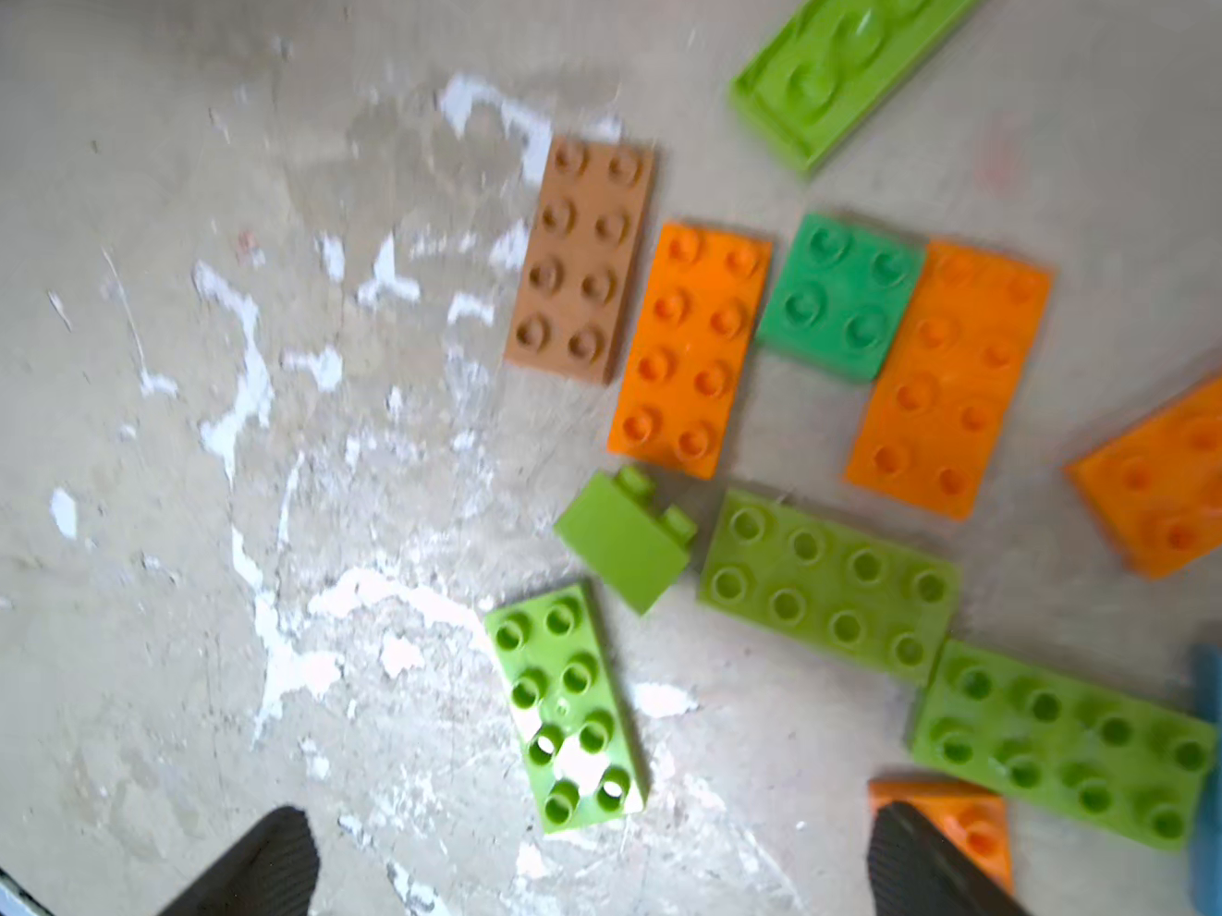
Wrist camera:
In the real world, how wide is the lime green brick at pixel x=1109, y=759?
Answer:
Maybe 31 mm.
Depth reading at the lime green brick at pixel x=1109, y=759?
Answer:
I'd say 155 mm.
